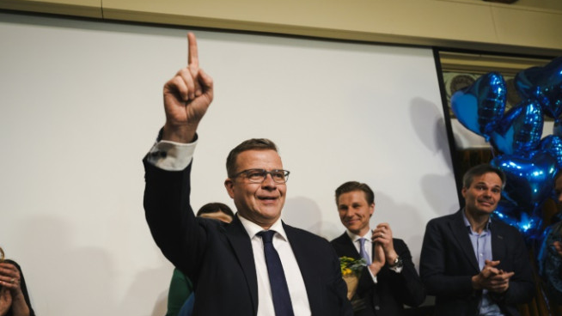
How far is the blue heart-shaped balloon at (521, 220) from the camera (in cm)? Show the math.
Opposite edges: (501, 198), (542, 231)
Actual span ~ 33.0 cm
Span in pixels = sqrt((542 - 501)**2 + (231 - 198)**2) = 53 px
Focal length ~ 450 px
Distance = focal length * actual span / span in pixels = 450 * 33.0 / 53 = 280.2 cm
